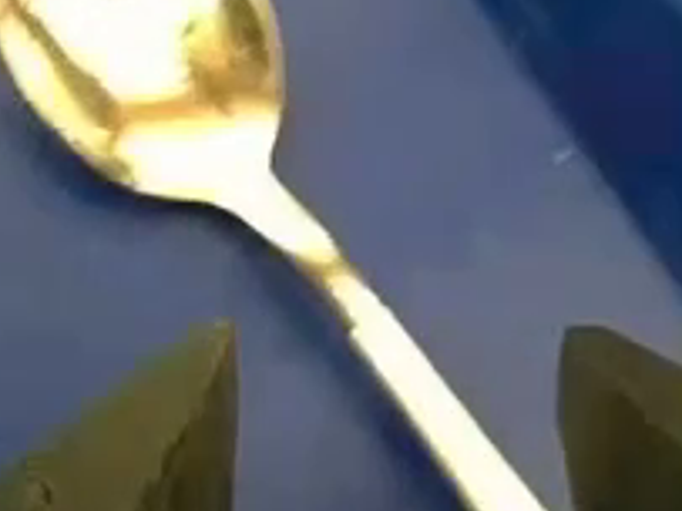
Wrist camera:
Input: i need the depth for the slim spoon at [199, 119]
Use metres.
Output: 0.148 m.
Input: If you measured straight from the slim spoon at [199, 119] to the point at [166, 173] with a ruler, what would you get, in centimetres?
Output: 0.9 cm.
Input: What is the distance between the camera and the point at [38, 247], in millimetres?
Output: 143 mm.
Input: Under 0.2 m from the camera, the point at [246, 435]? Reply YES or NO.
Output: YES.
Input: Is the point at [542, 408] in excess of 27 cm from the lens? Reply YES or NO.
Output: NO.
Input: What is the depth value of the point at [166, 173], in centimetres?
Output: 14.5 cm.
